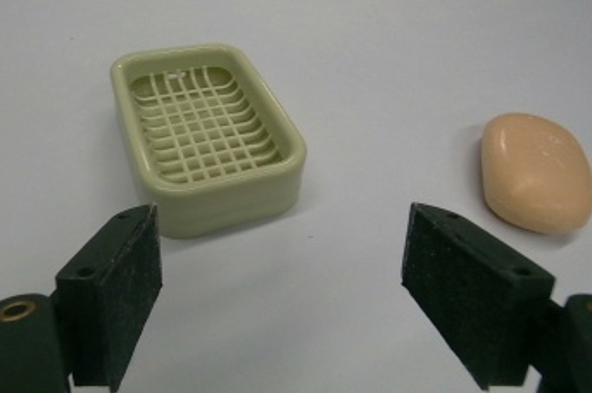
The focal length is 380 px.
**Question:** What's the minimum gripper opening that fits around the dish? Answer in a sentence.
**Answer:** I'd estimate 0.084m.

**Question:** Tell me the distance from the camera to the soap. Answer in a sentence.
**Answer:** It's 0.203m away.

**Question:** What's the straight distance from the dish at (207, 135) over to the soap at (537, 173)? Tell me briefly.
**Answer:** 0.182m or so.

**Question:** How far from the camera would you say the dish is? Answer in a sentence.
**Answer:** I'd say 0.211m.

